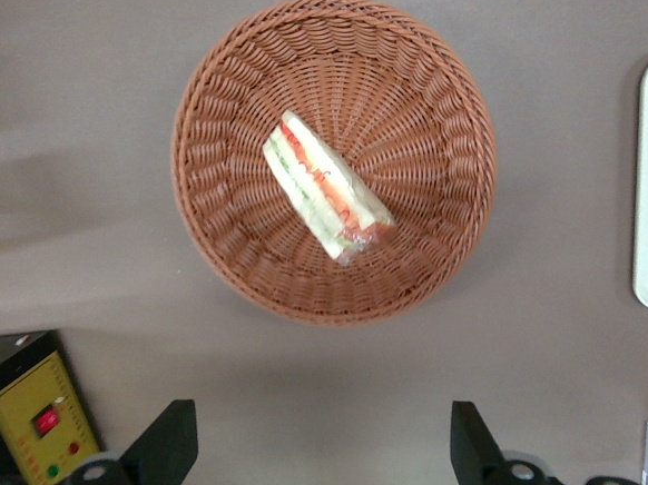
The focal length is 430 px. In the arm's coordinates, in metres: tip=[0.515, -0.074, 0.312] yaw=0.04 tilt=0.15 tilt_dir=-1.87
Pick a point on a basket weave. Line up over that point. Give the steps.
Basket weave: pixel (382, 89)
Spot straight below the gripper: (353, 264)
Offset right in the picture ≈ 0.021 m
Offset up in the picture ≈ 0.136 m
Picture right, in the arm's axes = (cos(yaw), sin(yaw)) = (cos(0.04), sin(0.04)) = (0.999, 0.040)
Picture up, in the arm's axes = (-sin(yaw), cos(yaw)) = (-0.040, 0.999)
Move = offset right × picture right + offset up × picture up = 0.021 × (0.999, 0.040) + 0.136 × (-0.040, 0.999) = (0.016, 0.137) m
Target = tip + move = (0.515, -0.074) + (0.016, 0.137) = (0.531, 0.063) m
Distance to move = √(0.016² + 0.137²) = 0.138 m
Lined up before moving (within 0.02 m)? 0.138 ≥ 0.02, so no
